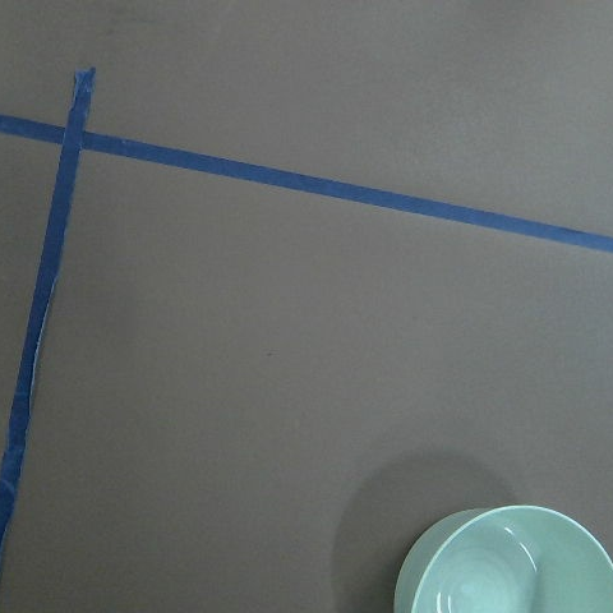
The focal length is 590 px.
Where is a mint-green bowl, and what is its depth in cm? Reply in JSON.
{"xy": [507, 558], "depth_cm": 33.0}
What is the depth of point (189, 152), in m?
0.324
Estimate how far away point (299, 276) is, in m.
0.328
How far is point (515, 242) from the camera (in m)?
0.359
